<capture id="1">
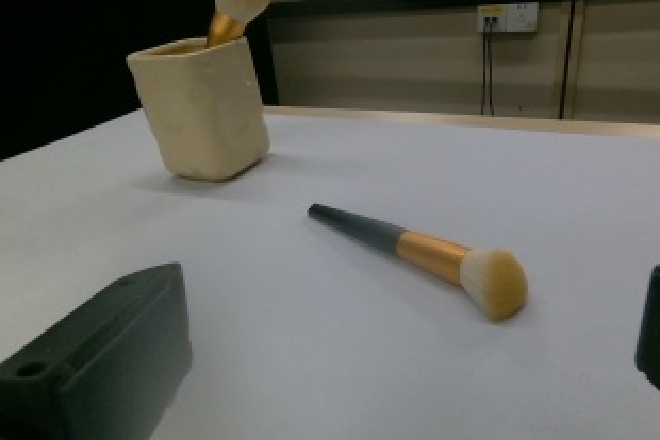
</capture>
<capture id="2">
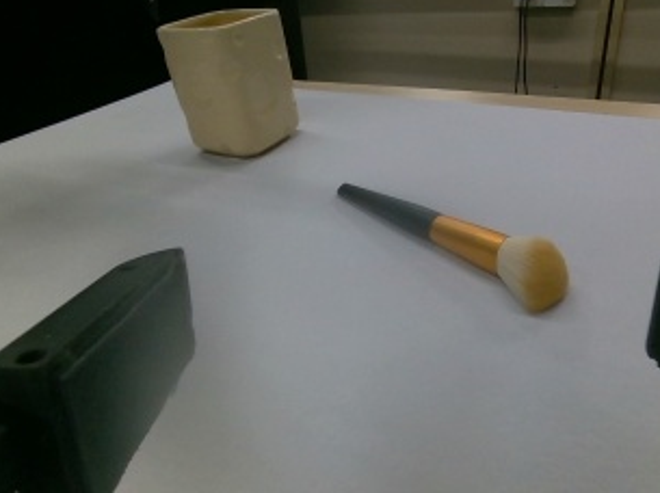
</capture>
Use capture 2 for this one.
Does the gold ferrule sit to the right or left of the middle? right
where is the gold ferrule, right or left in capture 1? right
